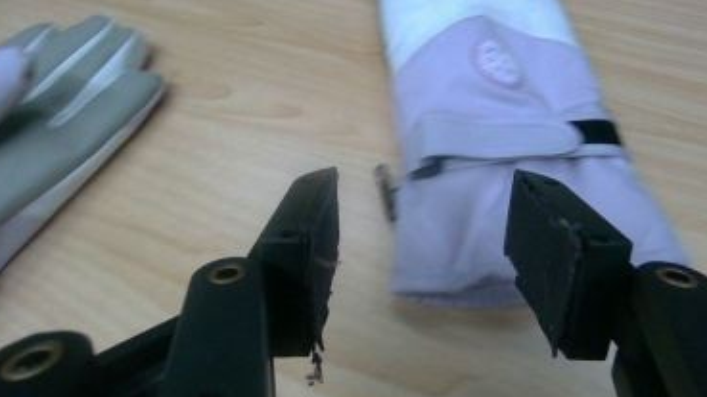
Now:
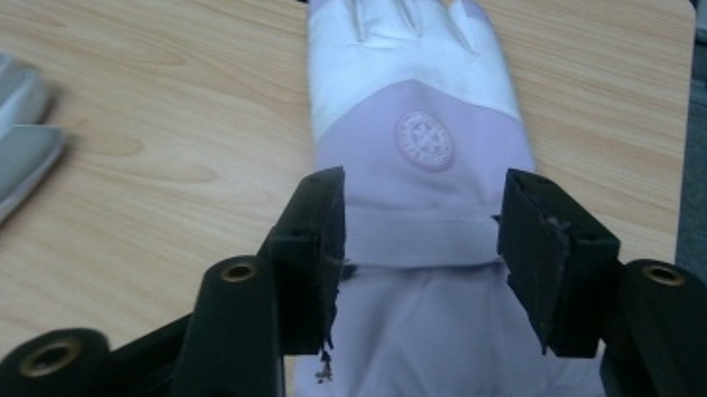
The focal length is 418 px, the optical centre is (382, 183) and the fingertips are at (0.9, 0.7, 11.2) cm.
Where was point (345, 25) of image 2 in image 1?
out of view
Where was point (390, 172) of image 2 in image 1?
[468, 87]
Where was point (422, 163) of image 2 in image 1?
[497, 80]
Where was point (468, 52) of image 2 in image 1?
out of view
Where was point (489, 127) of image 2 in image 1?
[553, 55]
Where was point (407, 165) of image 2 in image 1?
[483, 81]
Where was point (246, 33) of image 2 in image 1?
out of view
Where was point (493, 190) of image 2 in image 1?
[562, 104]
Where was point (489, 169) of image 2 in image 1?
[556, 89]
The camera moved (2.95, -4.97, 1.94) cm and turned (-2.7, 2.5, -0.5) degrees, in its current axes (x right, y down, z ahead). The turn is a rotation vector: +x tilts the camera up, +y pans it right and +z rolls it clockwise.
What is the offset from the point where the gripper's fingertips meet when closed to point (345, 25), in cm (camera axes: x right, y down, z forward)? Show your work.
In image 1: out of view, so can't triangulate
Depth by eye ≈ 22.3 cm
Right of the camera = (x − centre x) × depth ÷ focal length = (345 − 382) × 22.3 ÷ 418 = -2.0 cm
Down from the camera = (y − centre y) × depth ÷ focal length = (25 − 183) × 22.3 ÷ 418 = -8.4 cm
Offset = (right, down, depth) − fingertips = (-2.0, -8.4, 22.3) − (0.9, 0.7, 11.2) = (-2.9, -9.1, 11.1) cm
Would the fingertips close on that exact spot? no
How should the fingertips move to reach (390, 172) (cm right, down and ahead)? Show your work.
In image 1: (468, 87)
Lens distortion: small
Without the rotation = (468, 87) rotated by (2.7, -2.5, 0.5) degrees = (451, 68)
Shift in y = 68 − 172 = -104 px
Pixels from centre = 68 − 183 = -115 px
Depth = (focal length × move down − pixels from centre × move ahead) ÷ shift = (418 × (-4.97) − (-115) × 1.94) ÷ (-104) = (-2077.46 − (-223.1)) ÷ (-104) = -1854.36 ÷ (-104) = 17.8 cm
Right of the camera = (x − centre x) × depth ÷ focal length = (390 − 382) × 17.8 ÷ 418 = 0.3 cm
Down from the camera = (y − centre y) × depth ÷ focal length = (172 − 183) × 17.8 ÷ 418 = -0.5 cm
Offset = (right, down, depth) − fingertips = (0.3, -0.5, 17.8) − (0.9, 0.7, 11.2) = (-0.6, -1.2, 6.6) cm
Would the fingertips close on that exact spot? no
